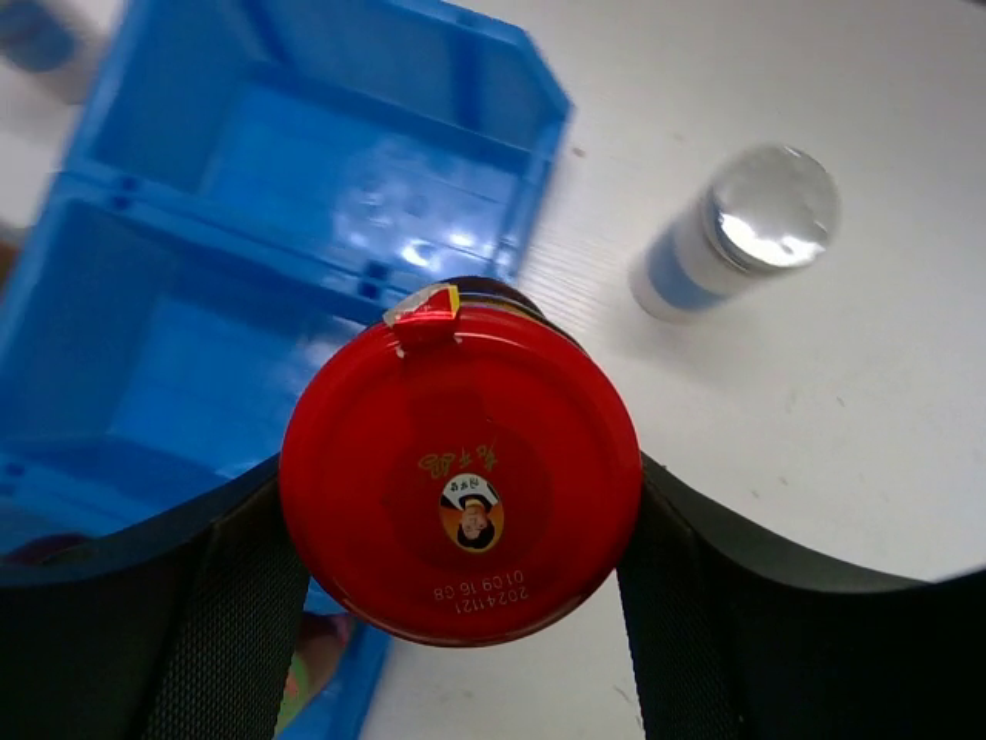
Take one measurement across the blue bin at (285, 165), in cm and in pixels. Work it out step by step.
Actual span ≈ 26.2 cm
Opposite edges: (13, 276), (515, 276)
Span in pixels = 515 - 13 = 502 px
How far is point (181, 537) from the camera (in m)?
0.083
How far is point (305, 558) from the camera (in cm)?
11.0
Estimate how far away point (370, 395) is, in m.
0.101
